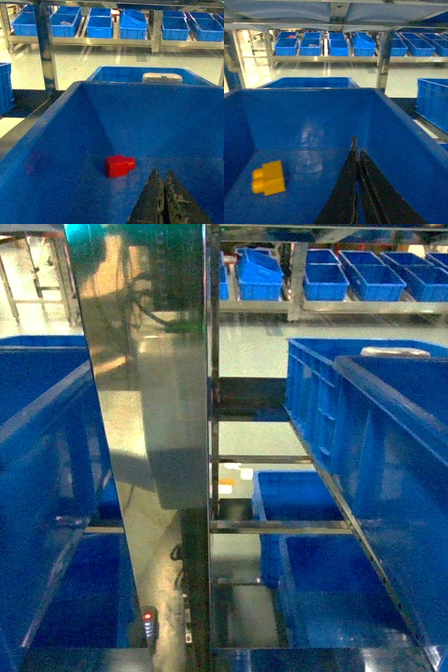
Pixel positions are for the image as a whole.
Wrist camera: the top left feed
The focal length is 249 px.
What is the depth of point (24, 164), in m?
0.23
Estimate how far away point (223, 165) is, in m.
0.54
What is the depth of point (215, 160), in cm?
56.0
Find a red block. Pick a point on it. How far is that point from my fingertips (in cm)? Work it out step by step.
Where the fingertips would meet: at (161, 176), depth ≈ 10.1 cm
Red block: at (119, 165), depth ≈ 48.7 cm
Ahead = object depth - fingertip depth = 48.7 - 10.1 = 38.6 cm
Right of the fingertips ≈ -4.8 cm
Down from the fingertips ≈ 6.6 cm
Total distance = √(ahead² + right² + down²) = √(38.6² + (-4.8)² + 6.6²) = 39.5 cm
